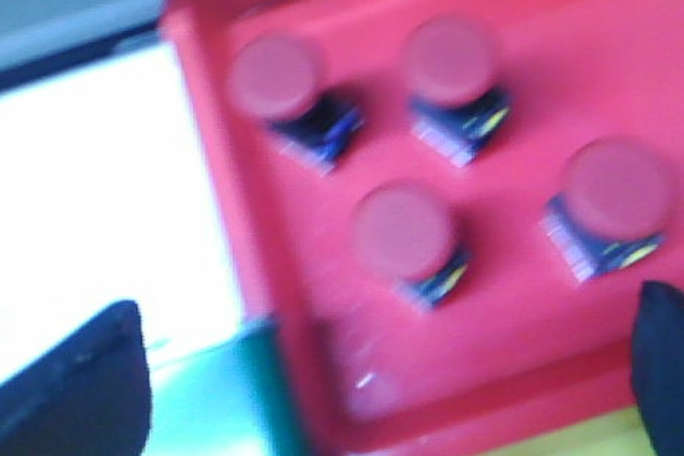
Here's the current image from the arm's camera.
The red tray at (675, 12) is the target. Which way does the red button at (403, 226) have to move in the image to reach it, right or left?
right
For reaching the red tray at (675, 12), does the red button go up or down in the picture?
up
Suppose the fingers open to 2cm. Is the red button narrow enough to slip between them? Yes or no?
no
